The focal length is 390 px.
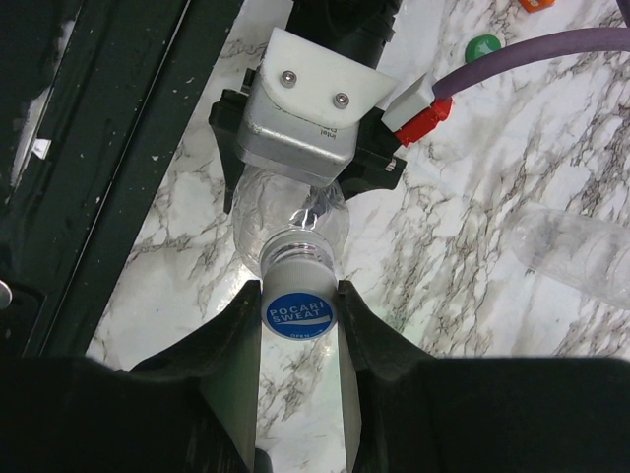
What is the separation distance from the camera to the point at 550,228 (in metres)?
0.38

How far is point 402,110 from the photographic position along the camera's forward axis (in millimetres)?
131

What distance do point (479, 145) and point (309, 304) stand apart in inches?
12.09

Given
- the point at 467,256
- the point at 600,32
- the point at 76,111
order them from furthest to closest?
the point at 467,256
the point at 76,111
the point at 600,32

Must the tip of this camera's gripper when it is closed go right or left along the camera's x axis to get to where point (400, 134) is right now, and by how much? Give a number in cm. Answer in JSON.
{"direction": "right", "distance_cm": 3.5}

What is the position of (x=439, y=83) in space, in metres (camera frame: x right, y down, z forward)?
(0.040, -0.051, 0.127)

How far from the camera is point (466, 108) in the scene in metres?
0.36

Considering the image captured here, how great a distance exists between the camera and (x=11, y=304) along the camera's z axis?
1.061 feet

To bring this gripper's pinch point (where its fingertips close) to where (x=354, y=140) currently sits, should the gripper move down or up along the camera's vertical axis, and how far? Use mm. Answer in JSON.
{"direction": "up", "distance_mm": 55}

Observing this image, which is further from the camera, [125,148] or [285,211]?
[125,148]

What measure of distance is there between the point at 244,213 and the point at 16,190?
240mm

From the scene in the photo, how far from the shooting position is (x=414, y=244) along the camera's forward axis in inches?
15.21

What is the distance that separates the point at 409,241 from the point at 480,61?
273mm

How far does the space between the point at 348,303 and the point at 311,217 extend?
6.5cm

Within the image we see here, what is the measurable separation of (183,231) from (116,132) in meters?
0.10

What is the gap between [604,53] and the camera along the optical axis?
0.38m

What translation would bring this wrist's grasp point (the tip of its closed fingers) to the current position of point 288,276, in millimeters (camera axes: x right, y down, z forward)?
(-4, -7, -14)

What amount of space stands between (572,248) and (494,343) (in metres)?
0.15

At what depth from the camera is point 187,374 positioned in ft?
0.22

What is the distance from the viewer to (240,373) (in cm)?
8.6

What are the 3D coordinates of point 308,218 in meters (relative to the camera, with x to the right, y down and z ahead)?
(-0.004, -0.009, 0.172)

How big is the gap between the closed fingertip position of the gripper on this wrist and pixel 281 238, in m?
0.02

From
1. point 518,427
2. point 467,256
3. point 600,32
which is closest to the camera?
point 518,427

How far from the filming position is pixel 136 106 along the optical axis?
31.0 cm

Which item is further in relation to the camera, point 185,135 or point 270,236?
point 185,135

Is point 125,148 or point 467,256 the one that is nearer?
point 125,148

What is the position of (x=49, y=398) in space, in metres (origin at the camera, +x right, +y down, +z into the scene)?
(-0.023, 0.014, 0.032)
